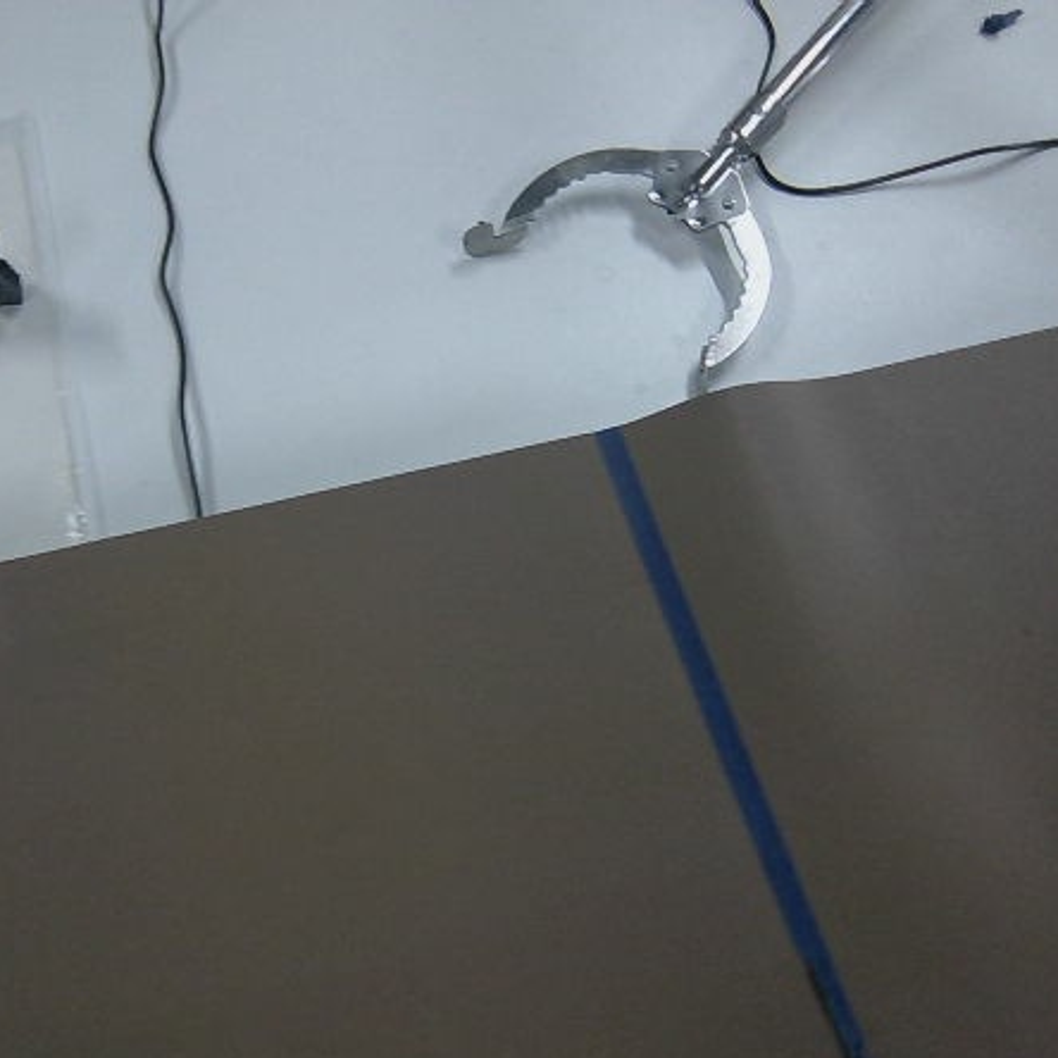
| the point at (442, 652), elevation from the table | 105 mm |
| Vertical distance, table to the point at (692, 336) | 0 mm |
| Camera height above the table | 479 mm |
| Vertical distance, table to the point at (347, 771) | 104 mm |
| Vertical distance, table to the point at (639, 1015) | 105 mm |
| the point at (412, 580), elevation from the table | 104 mm |
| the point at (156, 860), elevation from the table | 104 mm |
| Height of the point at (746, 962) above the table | 106 mm |
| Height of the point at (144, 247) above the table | 0 mm |
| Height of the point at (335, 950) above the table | 104 mm |
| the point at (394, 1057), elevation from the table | 104 mm |
